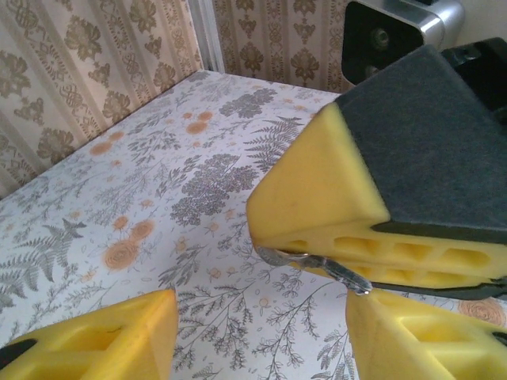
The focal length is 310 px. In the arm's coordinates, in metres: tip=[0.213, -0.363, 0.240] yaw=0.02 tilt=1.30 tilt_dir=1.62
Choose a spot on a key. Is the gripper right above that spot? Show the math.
Key: pixel (329, 267)
Where the gripper would land: below the picture
Error right in the picture ~ 0.020 m
Error up in the picture ~ 0.001 m
Picture right, in the arm's axes = (cos(yaw), sin(yaw)) = (cos(0.02), sin(0.02)) = (1.000, 0.020)
Picture up, in the arm's axes = (-sin(yaw), cos(yaw)) = (-0.020, 1.000)
Move = error right * picture right + error up * picture up = 0.020 * (1.000, 0.020) + 0.001 * (-0.020, 1.000) = (0.020, 0.001) m
Target = tip + move = (0.213, -0.363) + (0.020, 0.001) = (0.233, -0.362) m
Distance to move = sqrt(0.020**2 + 0.001**2) = 0.02002 m
Lined up (within 0.02 m)? 0.02002 >= 0.02, so no
